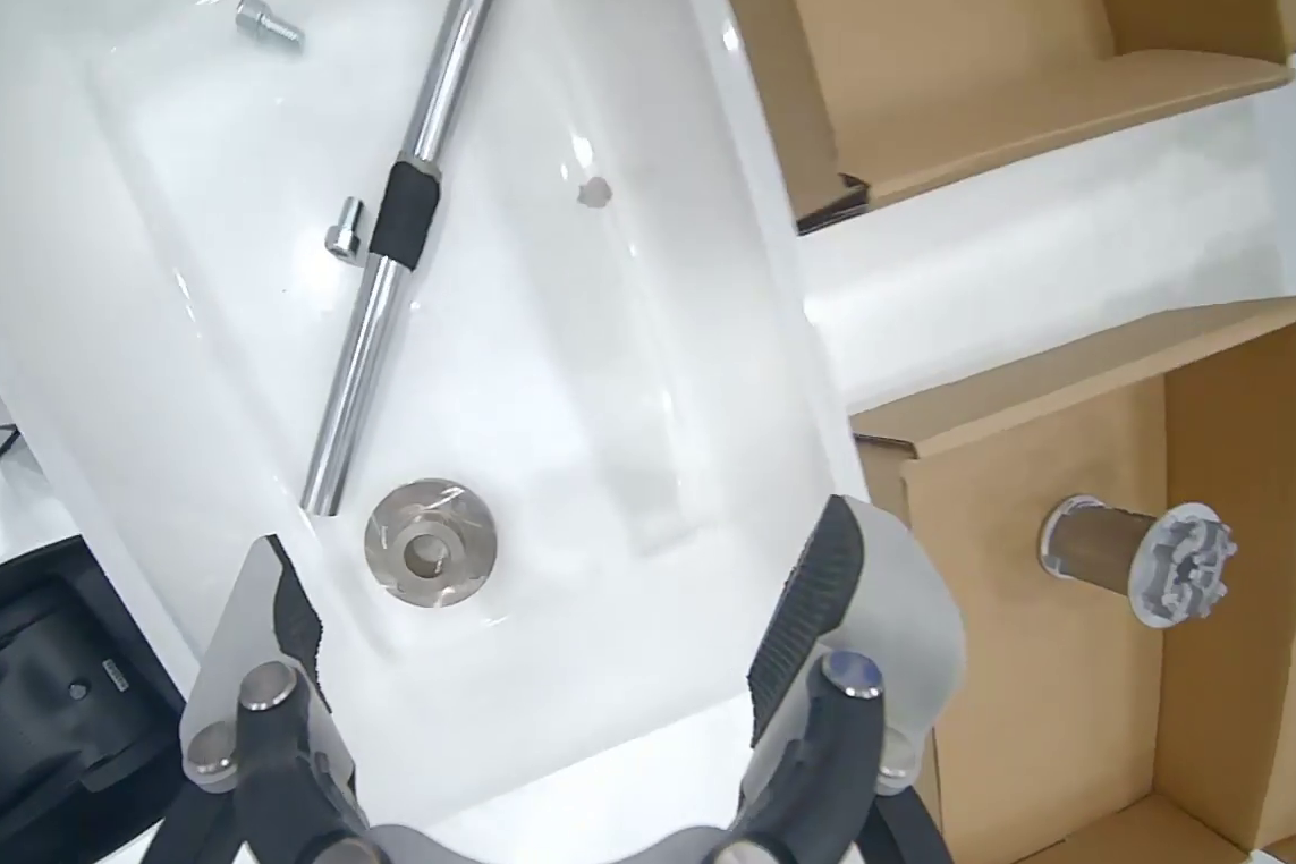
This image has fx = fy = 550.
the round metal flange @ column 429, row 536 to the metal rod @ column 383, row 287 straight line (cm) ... 10.3
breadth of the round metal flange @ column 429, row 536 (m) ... 0.055
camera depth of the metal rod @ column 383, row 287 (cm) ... 20.9
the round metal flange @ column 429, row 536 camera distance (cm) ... 23.1
